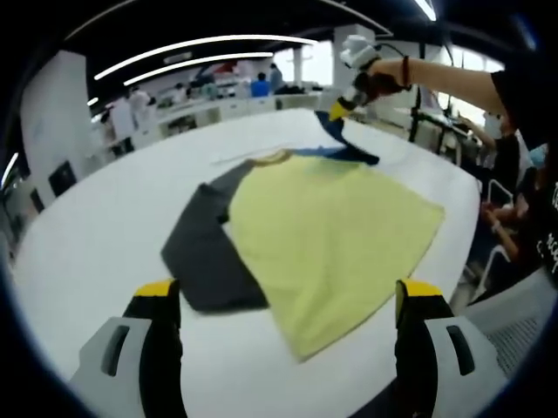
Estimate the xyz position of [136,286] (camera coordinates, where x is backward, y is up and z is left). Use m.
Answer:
(-0.182, -0.117, 0.215)

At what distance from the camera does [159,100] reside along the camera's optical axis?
405.0cm

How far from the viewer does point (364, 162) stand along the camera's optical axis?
440 mm

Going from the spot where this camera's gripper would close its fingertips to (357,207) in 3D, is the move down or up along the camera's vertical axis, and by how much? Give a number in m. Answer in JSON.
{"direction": "up", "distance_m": 0.046}

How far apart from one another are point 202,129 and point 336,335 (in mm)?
1022

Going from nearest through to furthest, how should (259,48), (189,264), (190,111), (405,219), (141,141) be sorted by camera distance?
(189,264), (405,219), (141,141), (190,111), (259,48)

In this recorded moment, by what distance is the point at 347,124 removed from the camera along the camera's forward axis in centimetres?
80.8

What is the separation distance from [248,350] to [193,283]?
0.10 m

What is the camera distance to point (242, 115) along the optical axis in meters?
2.13

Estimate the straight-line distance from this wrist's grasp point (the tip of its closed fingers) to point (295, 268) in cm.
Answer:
9.4

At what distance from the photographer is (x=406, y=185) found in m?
0.36

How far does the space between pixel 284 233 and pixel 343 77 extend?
4.69 meters

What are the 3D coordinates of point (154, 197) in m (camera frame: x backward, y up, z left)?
(-0.360, 0.018, 0.311)

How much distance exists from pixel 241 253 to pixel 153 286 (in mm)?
151

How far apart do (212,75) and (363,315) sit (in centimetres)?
656.3

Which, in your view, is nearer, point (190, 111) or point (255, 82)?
point (190, 111)

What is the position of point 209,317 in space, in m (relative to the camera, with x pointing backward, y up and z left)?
(-0.165, -0.124, 0.084)

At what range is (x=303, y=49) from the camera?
4266 mm

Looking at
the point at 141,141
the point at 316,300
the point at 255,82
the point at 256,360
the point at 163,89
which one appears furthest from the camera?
the point at 163,89

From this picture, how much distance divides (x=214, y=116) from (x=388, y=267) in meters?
2.62

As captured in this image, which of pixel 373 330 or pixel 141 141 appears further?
pixel 141 141

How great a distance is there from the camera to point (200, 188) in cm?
35.1

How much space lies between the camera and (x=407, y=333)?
0.162ft

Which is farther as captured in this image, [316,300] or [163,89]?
[163,89]

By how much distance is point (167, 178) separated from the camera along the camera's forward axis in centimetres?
42.8

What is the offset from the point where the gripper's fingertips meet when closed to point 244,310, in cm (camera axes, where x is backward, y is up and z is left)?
(-5.0, -6.4, 4.2)

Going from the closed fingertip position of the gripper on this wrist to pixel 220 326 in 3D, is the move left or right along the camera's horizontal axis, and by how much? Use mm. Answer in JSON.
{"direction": "left", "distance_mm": 68}
